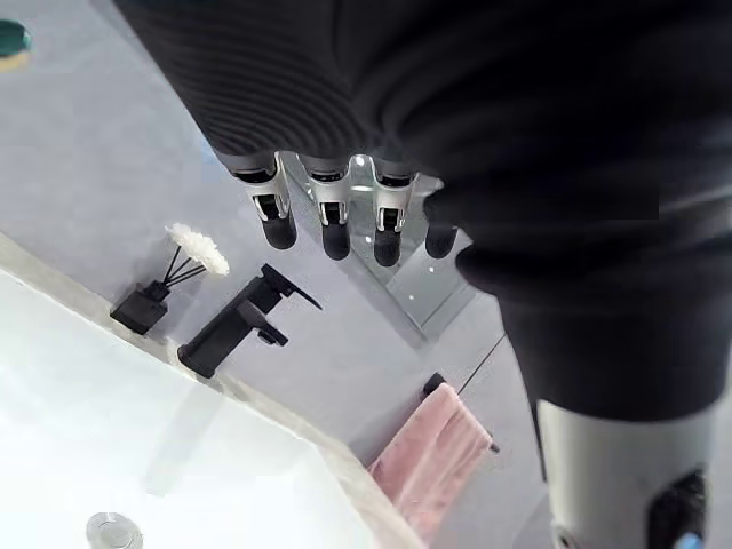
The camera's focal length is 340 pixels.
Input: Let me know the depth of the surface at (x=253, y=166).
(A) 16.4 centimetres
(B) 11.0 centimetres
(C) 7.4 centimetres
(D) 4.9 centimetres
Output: (B) 11.0 centimetres
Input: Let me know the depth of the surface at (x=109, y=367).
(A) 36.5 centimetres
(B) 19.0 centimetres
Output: (A) 36.5 centimetres
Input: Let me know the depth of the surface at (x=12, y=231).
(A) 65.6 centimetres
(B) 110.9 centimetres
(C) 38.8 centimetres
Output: (C) 38.8 centimetres
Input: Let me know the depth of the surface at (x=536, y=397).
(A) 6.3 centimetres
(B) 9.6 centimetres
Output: (A) 6.3 centimetres
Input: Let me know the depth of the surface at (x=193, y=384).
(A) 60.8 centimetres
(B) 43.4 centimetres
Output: (B) 43.4 centimetres
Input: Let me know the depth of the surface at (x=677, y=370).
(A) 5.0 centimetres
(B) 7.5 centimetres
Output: (A) 5.0 centimetres
